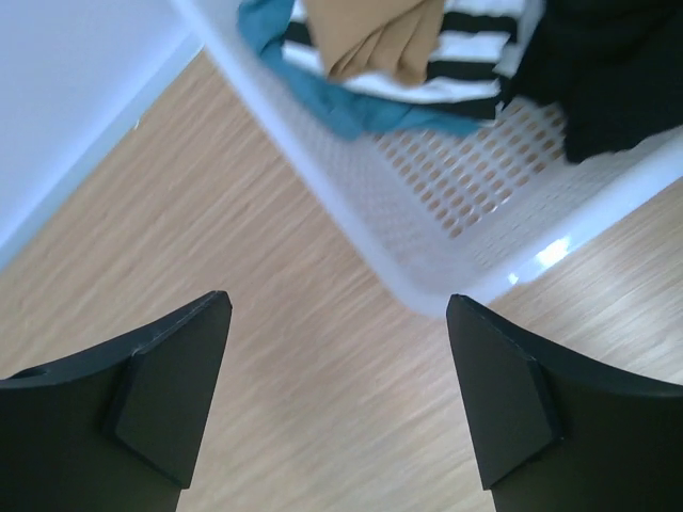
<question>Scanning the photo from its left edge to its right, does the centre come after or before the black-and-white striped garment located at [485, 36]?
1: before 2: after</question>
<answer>1</answer>
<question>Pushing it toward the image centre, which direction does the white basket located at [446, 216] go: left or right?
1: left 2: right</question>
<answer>1</answer>
